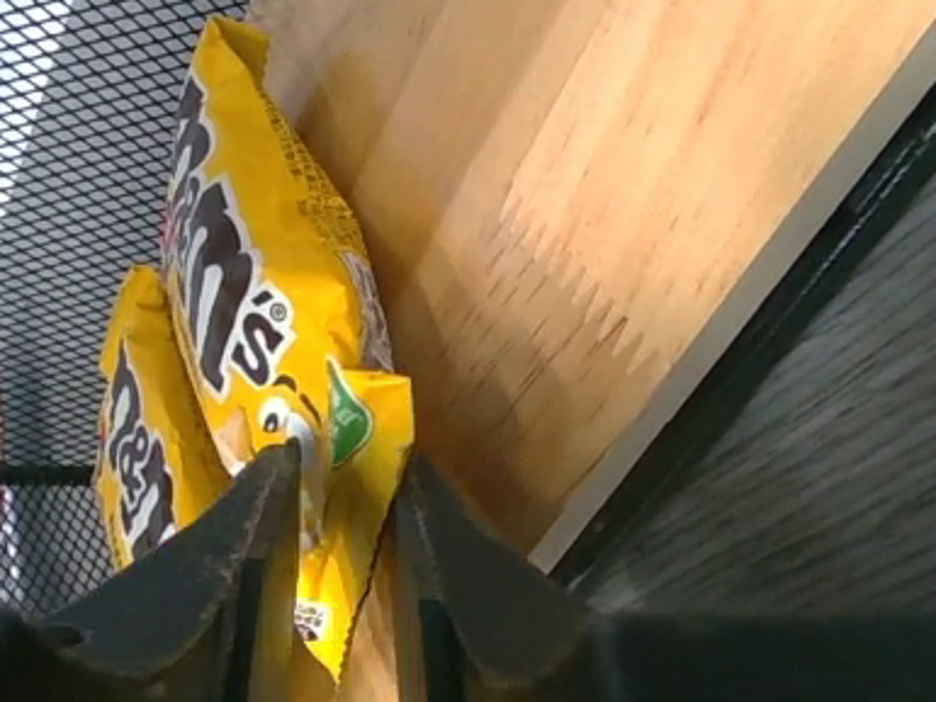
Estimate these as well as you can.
How far forward until the jaws are level with the yellow bag at (280, 321)? [inches]
About 0.7 inches
In the left-right direction, how far is the yellow bag at (280, 321) from the fingers? [inches]
Left by 0.3 inches
